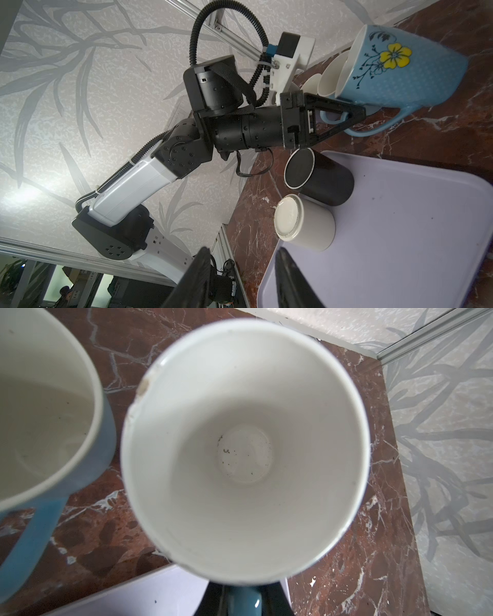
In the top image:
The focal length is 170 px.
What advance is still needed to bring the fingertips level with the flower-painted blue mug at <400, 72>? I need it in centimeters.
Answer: 14 cm
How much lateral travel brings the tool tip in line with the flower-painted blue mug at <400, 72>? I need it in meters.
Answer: 0.17 m right
